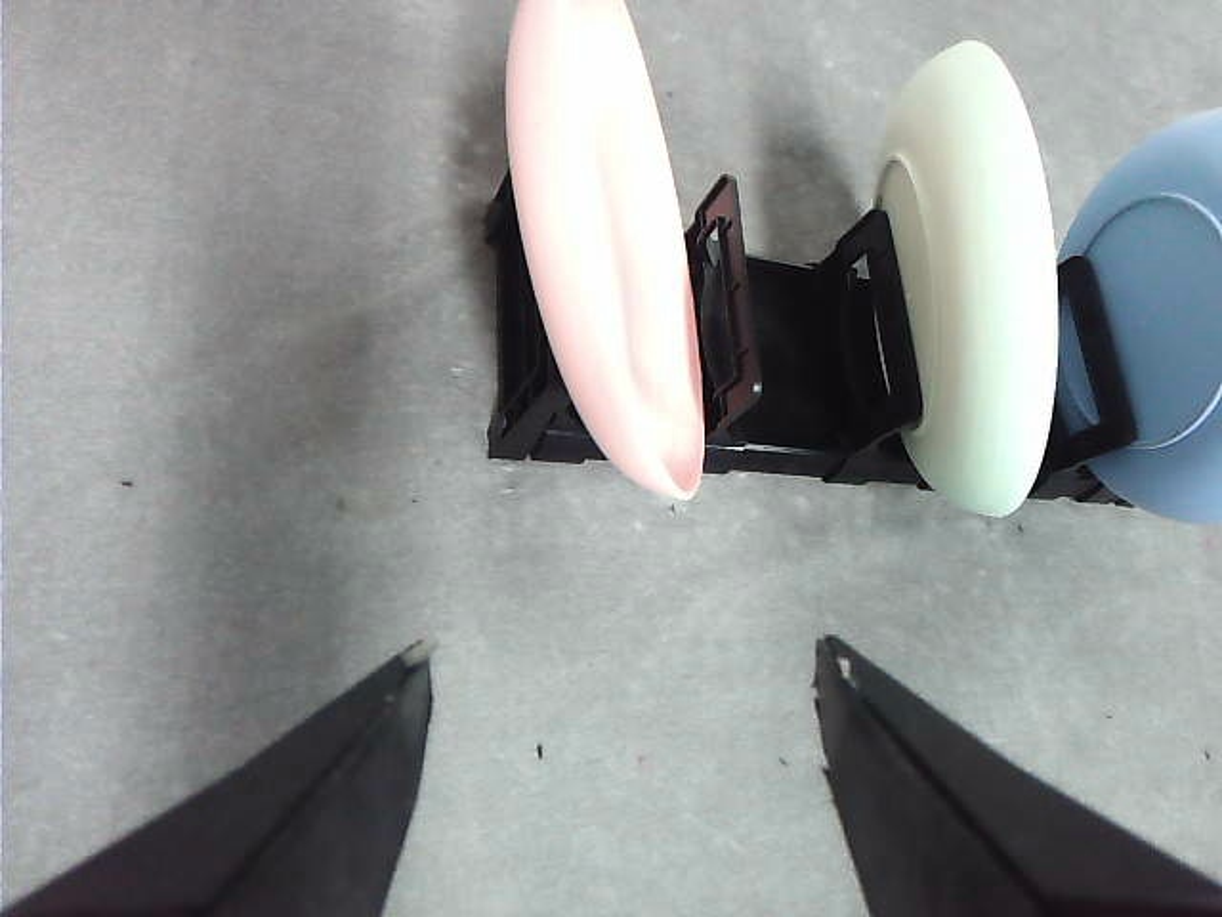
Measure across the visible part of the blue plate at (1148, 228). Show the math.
True span ≈ 17.5 cm
Edges: (1141, 144), (1141, 507)
Span in the image = 507 - 144 = 363 px
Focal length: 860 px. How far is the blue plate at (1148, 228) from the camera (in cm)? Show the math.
Depth = focal length · true span / span in the image = 860 · 17.5 / 363 = 41.5 cm
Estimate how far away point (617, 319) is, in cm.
24.3
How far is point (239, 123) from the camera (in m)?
0.38
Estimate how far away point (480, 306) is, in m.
0.39
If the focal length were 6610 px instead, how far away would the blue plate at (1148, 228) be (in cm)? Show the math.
Depth = focal length · true span / span in the image = 6610 · 17.5 / 363 = 318.7 cm
